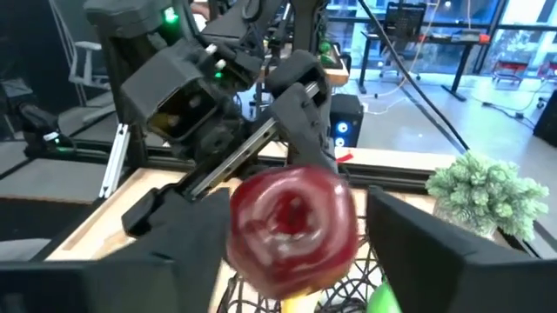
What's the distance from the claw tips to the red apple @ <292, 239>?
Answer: About 3.2 centimeters
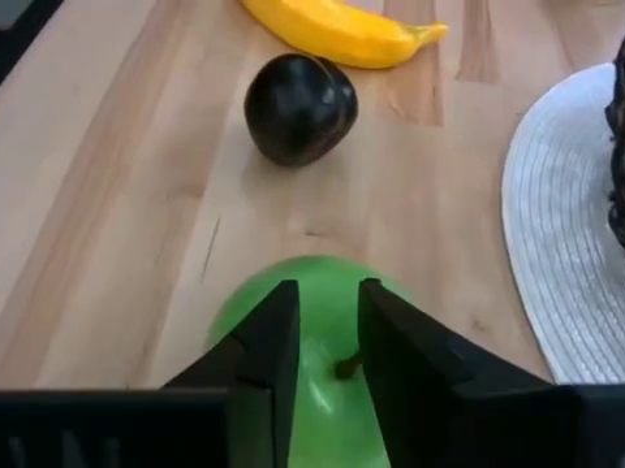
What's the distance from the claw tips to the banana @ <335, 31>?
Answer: About 21.8 centimeters
